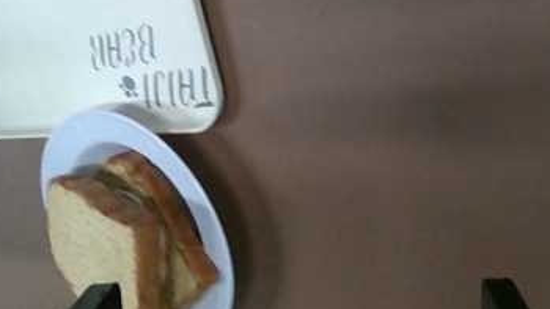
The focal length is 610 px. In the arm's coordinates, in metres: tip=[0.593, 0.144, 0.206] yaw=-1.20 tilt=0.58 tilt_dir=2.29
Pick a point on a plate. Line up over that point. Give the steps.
Plate: at (91, 137)
Where the gripper would land: (518, 79)
Offset right in the image ≈ -0.331 m
Offset up in the image ≈ -0.093 m
Image right, in the arm's axes = (cos(yaw), sin(yaw)) = (cos(-1.20), sin(-1.20)) = (0.362, -0.932)
Image up, in the arm's axes = (-sin(yaw), cos(yaw)) = (0.932, 0.362)
Move = offset right × image right + offset up × image up = -0.331 × (0.362, -0.932) + (-0.093) × (0.932, 0.362) = (-0.206, 0.275) m
New position = tip + move = (0.593, 0.144) + (-0.206, 0.275) = (0.387, 0.419) m
Length of the move = √((-0.206)² + 0.275²) = 0.344 m
Lined up before moving (within 0.02 m)? 0.344 ≥ 0.02, so no
